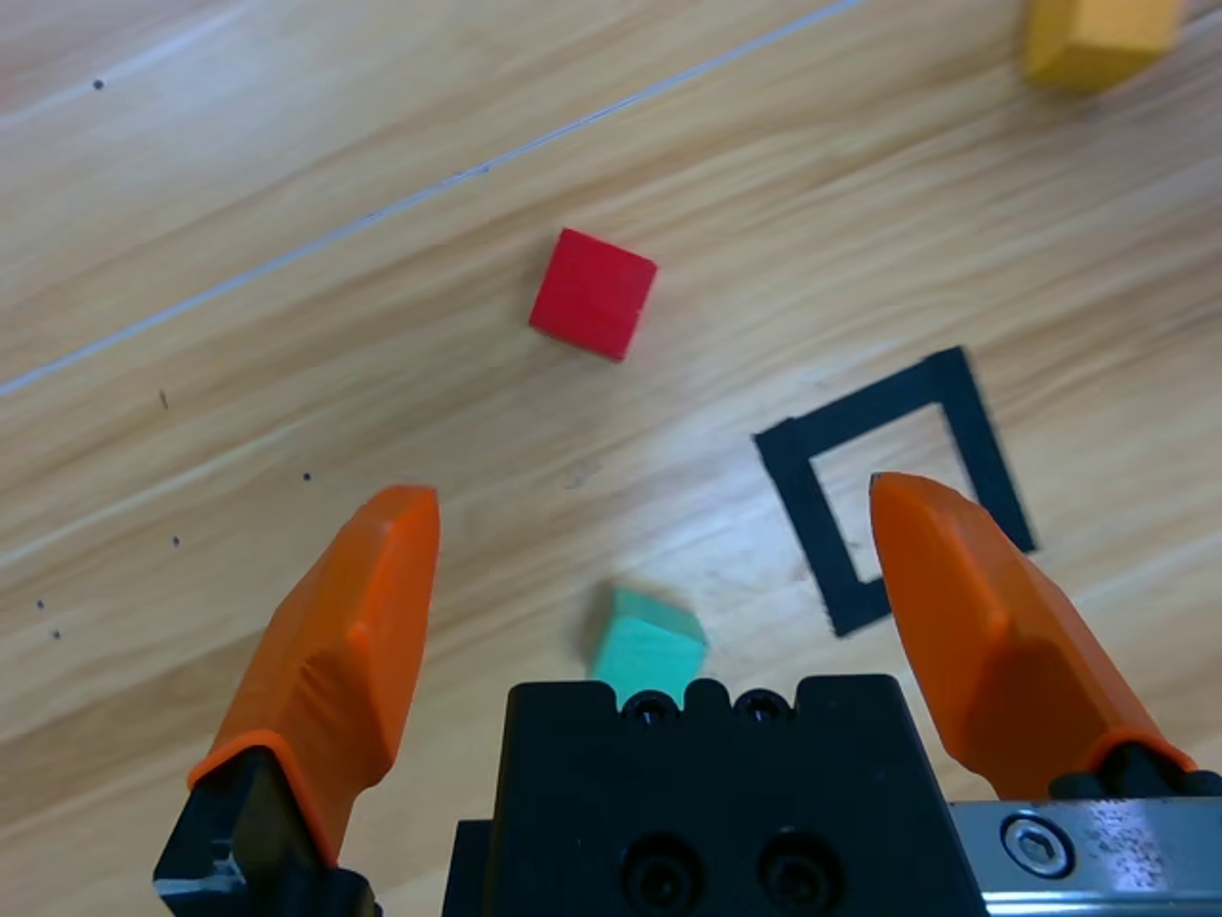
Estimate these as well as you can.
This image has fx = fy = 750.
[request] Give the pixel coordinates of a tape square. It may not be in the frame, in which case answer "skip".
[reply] [871, 405]
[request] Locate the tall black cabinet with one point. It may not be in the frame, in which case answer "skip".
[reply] skip
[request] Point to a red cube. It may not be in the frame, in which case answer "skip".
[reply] [590, 293]
